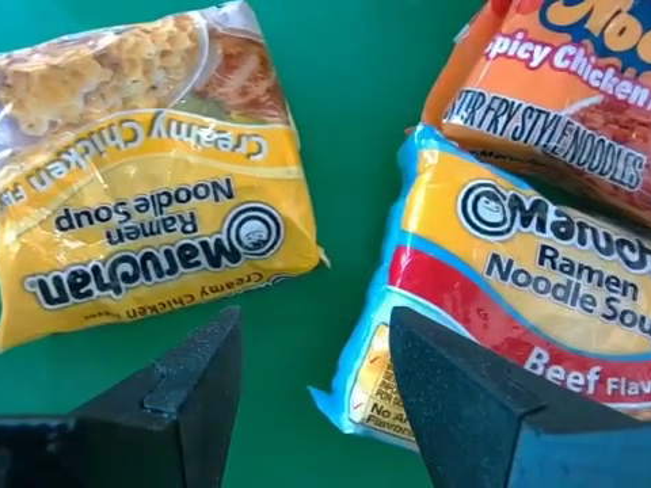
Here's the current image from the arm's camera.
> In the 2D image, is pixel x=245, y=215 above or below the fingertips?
In the 2D image, pixel x=245, y=215 is above the fingertips.
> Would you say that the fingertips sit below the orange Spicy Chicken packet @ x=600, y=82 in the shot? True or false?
True.
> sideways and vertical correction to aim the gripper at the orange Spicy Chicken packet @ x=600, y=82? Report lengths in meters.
Just 0.103 m to the right and 0.058 m up.
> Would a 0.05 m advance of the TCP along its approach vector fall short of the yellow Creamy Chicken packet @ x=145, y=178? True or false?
True
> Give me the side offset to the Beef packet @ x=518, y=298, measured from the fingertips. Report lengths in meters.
0.069 m to the right, approximately.
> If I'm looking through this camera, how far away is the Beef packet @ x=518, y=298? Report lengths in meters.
Looks like 0.144 m.
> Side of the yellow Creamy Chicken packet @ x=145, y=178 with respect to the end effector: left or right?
Should be left.
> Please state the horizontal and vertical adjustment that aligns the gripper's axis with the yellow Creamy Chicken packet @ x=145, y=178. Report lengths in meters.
To line the gripper up with the yellow Creamy Chicken packet @ x=145, y=178 in its own frame, it should move 0.059 m to the left and 0.024 m up.
